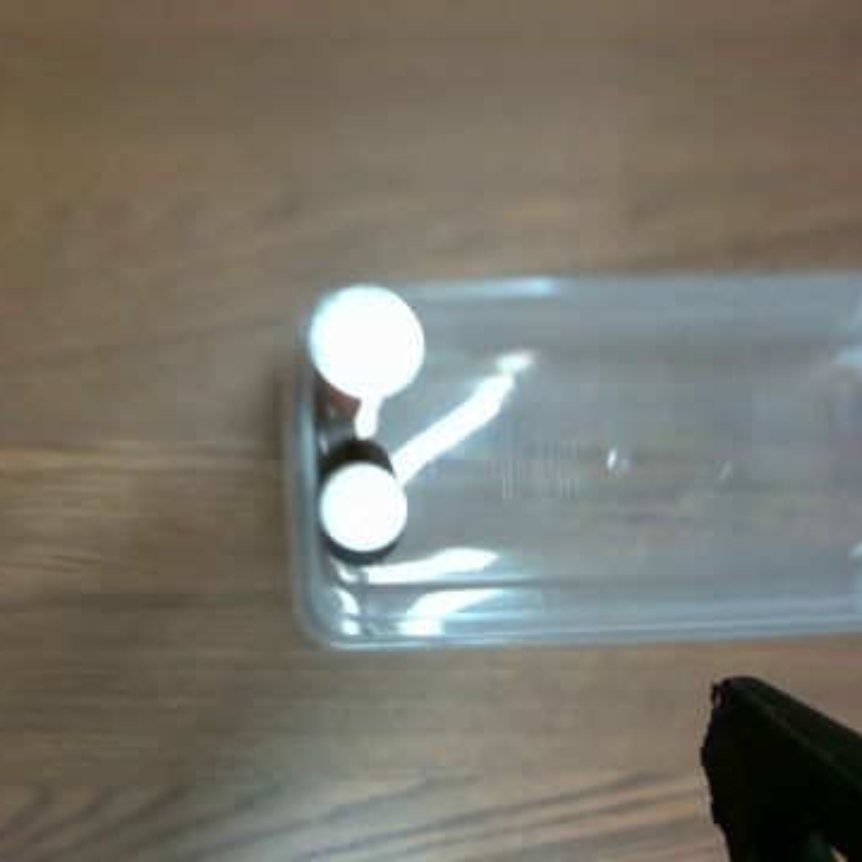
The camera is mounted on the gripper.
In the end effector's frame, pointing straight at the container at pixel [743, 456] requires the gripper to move down.
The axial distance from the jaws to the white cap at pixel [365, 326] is 16.2 centimetres.
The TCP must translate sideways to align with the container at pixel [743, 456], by 20.7 centimetres to the right.
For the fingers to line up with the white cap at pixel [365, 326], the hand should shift 1.0 centimetres to the right.
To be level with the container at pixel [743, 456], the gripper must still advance 27.4 centimetres.
